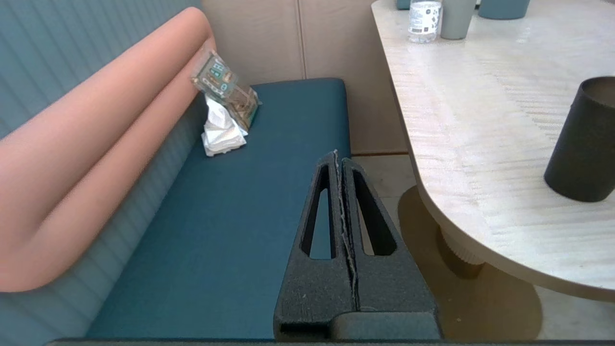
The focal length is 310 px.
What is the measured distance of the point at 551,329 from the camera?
35.93 inches

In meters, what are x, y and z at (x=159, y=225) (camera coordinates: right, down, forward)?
(-0.399, 0.133, 0.827)

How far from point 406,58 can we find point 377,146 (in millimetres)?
1074

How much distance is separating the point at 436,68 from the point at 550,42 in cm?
30.0

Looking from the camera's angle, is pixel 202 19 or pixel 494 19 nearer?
pixel 494 19

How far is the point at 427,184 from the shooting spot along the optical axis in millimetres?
383

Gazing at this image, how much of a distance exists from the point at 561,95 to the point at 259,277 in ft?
2.16

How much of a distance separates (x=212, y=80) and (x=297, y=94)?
39.9 cm

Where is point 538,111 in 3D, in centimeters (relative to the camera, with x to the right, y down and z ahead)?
(36.3, -10.1, 48.3)

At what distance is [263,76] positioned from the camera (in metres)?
1.53

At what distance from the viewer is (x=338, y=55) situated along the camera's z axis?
1.44 meters

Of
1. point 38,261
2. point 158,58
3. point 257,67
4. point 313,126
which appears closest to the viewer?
point 38,261

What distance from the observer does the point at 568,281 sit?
273 millimetres

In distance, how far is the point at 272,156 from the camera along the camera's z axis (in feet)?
3.32

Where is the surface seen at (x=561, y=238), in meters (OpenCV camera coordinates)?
(0.254, 0.063, 0.306)

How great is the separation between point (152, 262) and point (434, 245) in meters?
0.96

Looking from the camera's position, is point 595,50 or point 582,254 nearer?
point 582,254

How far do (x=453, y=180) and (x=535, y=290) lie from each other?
0.92 m

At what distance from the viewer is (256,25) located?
1.37 metres

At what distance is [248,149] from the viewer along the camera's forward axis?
105.7 cm

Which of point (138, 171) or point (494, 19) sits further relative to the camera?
point (494, 19)

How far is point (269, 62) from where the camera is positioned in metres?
1.48

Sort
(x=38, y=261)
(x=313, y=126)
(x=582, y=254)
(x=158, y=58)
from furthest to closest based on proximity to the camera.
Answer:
1. (x=313, y=126)
2. (x=158, y=58)
3. (x=38, y=261)
4. (x=582, y=254)
